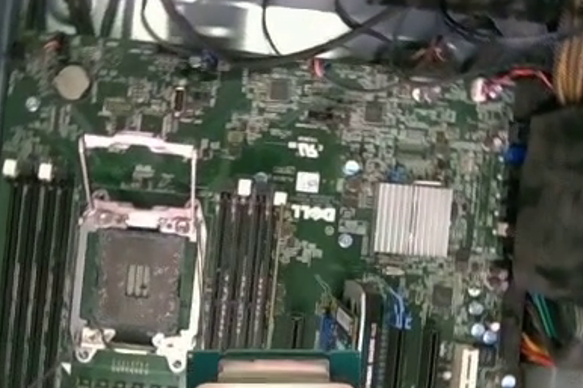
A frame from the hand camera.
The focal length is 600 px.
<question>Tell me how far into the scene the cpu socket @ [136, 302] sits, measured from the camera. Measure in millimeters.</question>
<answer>Somewhere near 355 mm.</answer>
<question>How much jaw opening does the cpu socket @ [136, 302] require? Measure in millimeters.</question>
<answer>Roughly 74 mm.</answer>
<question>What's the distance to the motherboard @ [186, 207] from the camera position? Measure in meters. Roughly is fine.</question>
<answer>I'd estimate 0.35 m.</answer>
